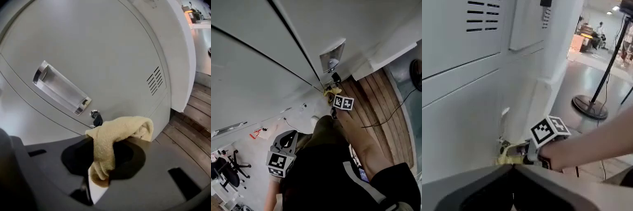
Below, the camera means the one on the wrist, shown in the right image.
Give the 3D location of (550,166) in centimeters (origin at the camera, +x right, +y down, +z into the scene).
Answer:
(6.1, 15.7, 34.8)

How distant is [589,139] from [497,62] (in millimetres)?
248

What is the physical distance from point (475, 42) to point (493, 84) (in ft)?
0.335

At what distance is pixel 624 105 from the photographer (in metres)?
1.696

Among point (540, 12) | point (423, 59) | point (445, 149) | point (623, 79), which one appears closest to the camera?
point (423, 59)

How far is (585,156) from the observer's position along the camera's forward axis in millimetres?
297

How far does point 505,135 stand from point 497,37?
13.34 inches

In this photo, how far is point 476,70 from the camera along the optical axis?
7.60 inches

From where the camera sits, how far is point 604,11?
403.6 cm

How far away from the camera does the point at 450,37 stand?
12.7 centimetres

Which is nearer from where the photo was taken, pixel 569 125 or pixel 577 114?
pixel 569 125

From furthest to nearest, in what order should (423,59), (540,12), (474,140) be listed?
(540,12)
(474,140)
(423,59)

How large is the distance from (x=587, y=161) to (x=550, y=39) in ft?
1.423

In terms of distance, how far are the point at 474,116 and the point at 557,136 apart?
0.206 meters

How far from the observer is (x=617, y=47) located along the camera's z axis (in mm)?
1111

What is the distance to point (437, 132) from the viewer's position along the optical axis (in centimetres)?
16.3

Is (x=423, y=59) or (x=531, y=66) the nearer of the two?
(x=423, y=59)

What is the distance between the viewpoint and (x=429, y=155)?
162 millimetres

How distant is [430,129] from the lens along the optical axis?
15.0cm

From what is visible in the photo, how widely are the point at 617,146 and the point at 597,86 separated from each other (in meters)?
1.951

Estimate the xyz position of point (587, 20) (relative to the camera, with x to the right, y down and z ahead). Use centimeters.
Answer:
(211.6, -281.7, 419.7)

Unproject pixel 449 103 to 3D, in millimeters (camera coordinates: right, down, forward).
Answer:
(-101, -2, 166)

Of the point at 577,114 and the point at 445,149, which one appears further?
the point at 577,114
